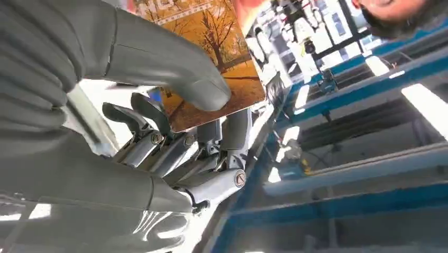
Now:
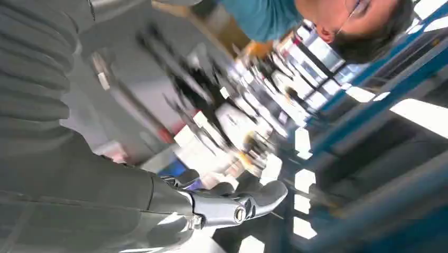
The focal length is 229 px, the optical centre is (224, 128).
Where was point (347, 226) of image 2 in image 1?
[310, 182]
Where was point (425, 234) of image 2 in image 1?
[370, 205]
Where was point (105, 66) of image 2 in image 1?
out of view
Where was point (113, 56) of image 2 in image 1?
out of view
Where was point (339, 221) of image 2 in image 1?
[306, 176]
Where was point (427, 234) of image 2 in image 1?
[372, 206]
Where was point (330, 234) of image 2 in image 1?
[293, 184]
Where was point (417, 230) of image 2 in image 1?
[366, 201]
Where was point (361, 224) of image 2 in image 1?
[323, 184]
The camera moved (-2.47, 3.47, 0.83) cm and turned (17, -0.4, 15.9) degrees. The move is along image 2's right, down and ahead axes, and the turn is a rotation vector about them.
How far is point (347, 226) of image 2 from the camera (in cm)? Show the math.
Same point in image 1: (310, 182)
Lens distortion: small
Corrected for the turn = (310, 182) rotated by (-17, 0.4, -15.9) degrees = (344, 230)
Parallax in y = 230 − 226 = 4 px, too small to triangulate
Estimated depth ≈ 200.9 cm
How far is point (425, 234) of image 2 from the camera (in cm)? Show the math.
Same point in image 1: (370, 205)
Lens distortion: small
Corrected for the turn = (370, 205) rotated by (-17, 0.4, -15.9) degrees = (419, 238)
Parallax in x = 419 − 425 = -6 px, too small to triangulate
Estimated depth ≈ 168.8 cm
